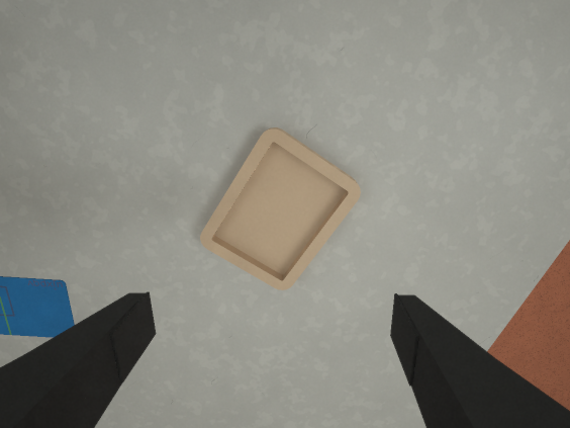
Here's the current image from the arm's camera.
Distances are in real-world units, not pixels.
### Any idea how far the spot at x=509, y=336 is from the spot at x=566, y=286?
26.9 cm

### How far does the camera sit from the tray seen at x=279, y=209?
21.6 cm

### From the camera, how far is the card seen at x=22, y=307?
25.8 cm

### Quick one: depth of the spot at x=178, y=242?
23.2 cm

### Does the spot at x=509, y=336 appear closer to the camera than the spot at x=473, y=254 in this picture? Answer yes or no.
No

### Can you tell how far the spot at x=87, y=98 is from the camera?
20.2 cm

### am i right that the spot at x=326, y=307 is further from camera than the spot at x=566, y=286
Answer yes or no.
No

### distance from camera to the spot at x=326, y=73?
18.8 cm

